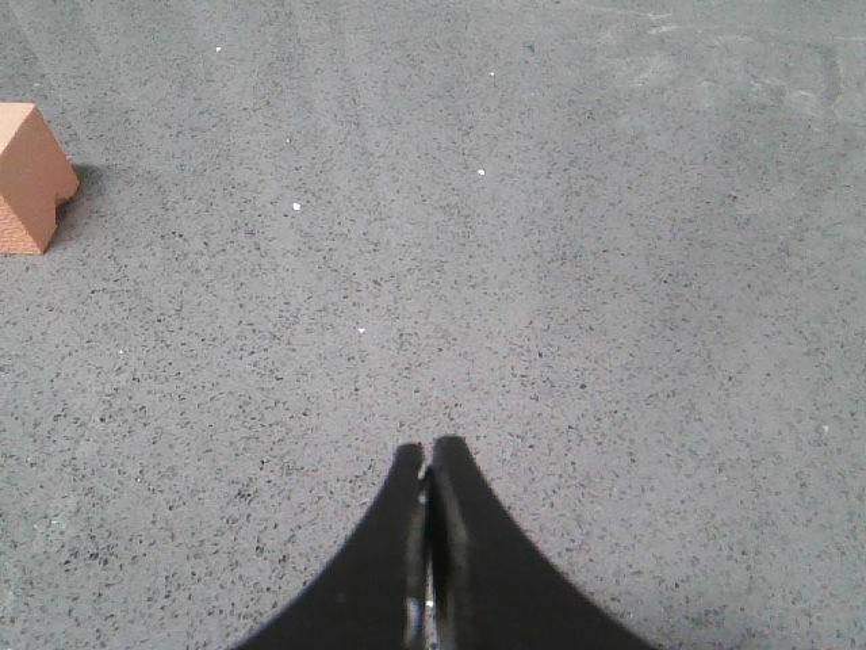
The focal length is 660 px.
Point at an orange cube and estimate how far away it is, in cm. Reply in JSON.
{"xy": [37, 176], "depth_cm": 38.3}
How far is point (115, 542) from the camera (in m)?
0.287
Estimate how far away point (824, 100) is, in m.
0.481
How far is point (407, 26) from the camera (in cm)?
54.2
